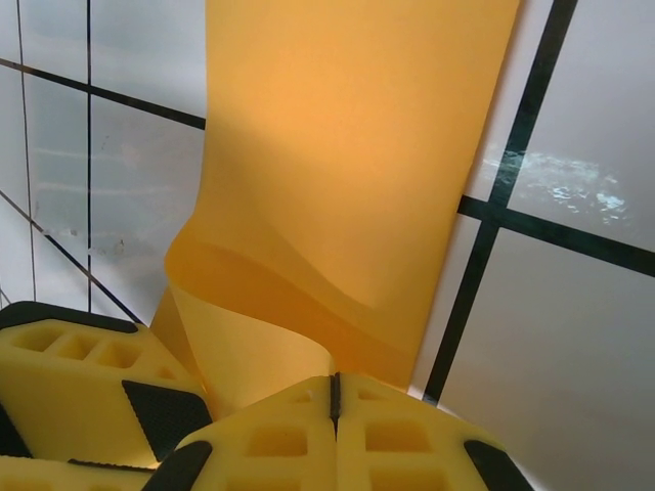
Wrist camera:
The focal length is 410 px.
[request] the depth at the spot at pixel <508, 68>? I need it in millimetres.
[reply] around 77 millimetres
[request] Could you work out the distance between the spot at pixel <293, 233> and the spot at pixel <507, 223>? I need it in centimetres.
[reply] around 5.8 centimetres
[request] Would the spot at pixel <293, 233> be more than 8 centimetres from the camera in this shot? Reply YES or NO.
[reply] YES
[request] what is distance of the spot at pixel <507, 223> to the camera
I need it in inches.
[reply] around 3.2 inches
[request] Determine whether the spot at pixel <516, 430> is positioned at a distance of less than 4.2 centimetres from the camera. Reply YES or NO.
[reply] NO
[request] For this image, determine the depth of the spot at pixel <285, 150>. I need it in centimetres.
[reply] around 11.5 centimetres
